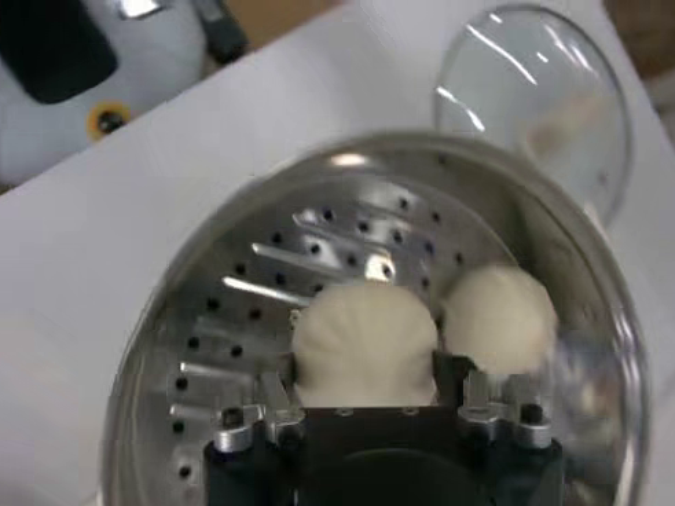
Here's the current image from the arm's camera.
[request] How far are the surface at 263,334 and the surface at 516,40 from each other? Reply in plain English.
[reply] Straight-line distance, the surface at 263,334 to the surface at 516,40: 474 millimetres.
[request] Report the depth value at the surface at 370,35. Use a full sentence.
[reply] Along the camera's viewing axis, the surface at 370,35 is 474 millimetres out.
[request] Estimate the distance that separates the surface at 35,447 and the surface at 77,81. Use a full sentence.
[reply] The 3D distance between the surface at 35,447 and the surface at 77,81 comes to 702 millimetres.
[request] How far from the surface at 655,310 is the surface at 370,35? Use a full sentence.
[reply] The distance separating the surface at 370,35 and the surface at 655,310 is roughly 493 millimetres.
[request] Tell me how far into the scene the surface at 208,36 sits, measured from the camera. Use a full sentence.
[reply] The distance from the camera to the surface at 208,36 is 1124 millimetres.
